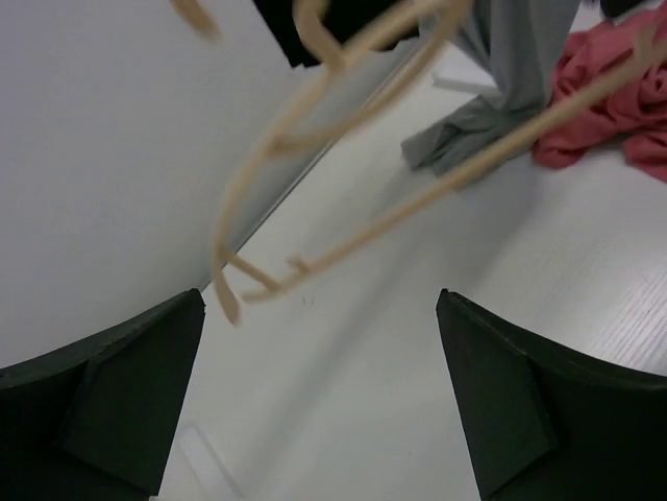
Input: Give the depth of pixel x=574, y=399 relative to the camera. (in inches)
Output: around 2.6 inches
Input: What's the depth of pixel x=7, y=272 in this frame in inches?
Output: around 24.5 inches
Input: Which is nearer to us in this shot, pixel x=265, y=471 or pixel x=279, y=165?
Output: pixel x=265, y=471
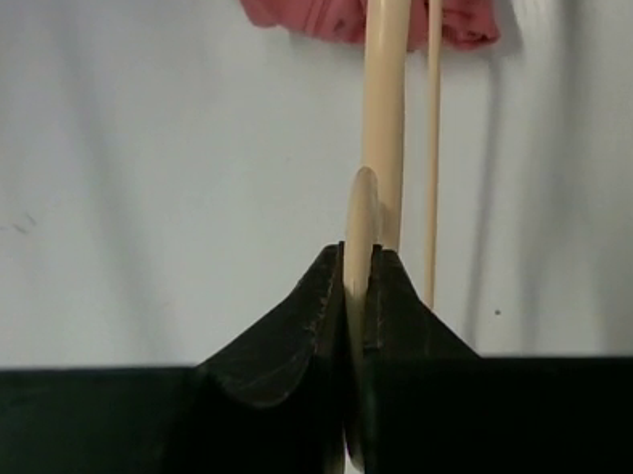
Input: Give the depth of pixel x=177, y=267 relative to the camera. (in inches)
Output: around 18.6 inches
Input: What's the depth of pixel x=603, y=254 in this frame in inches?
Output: around 12.7 inches
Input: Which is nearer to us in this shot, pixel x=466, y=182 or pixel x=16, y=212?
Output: pixel x=466, y=182
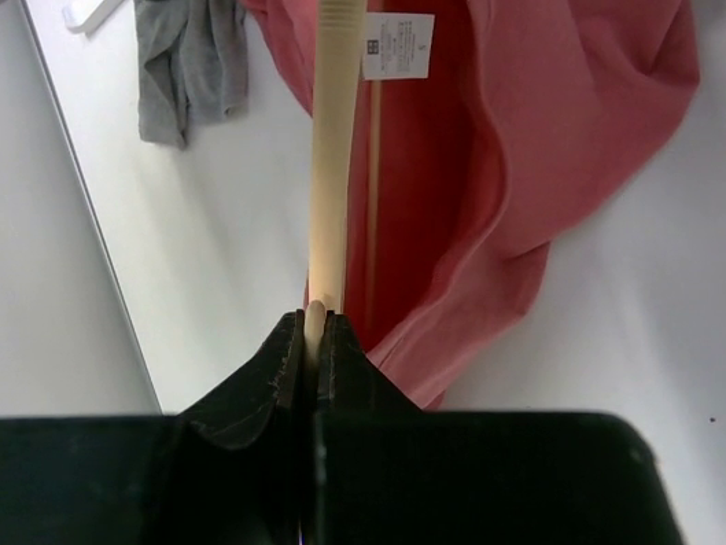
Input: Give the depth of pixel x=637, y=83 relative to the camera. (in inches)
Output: around 12.2 inches
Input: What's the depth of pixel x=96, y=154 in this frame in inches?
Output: around 26.8 inches
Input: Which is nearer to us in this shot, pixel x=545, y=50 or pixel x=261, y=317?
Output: pixel x=545, y=50
